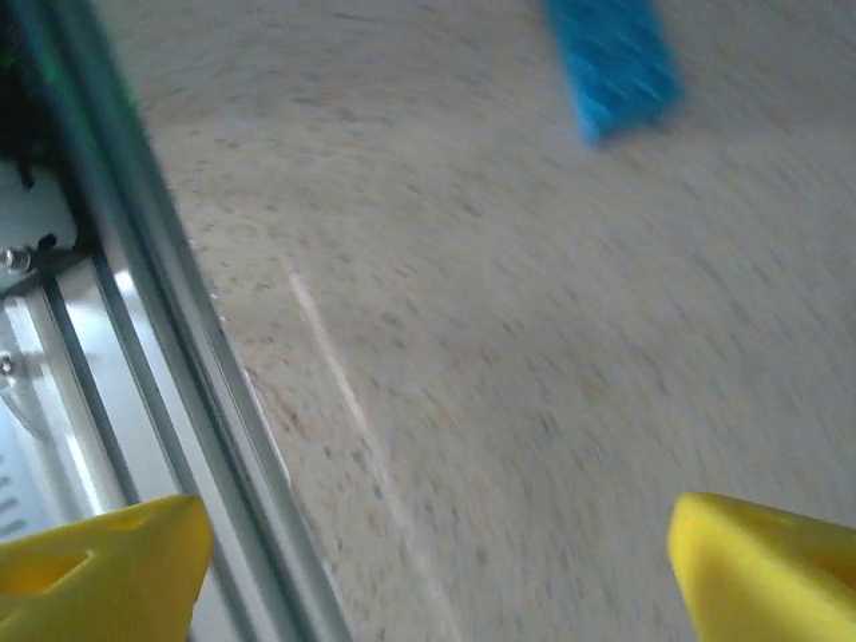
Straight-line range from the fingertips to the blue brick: 16.6 centimetres.
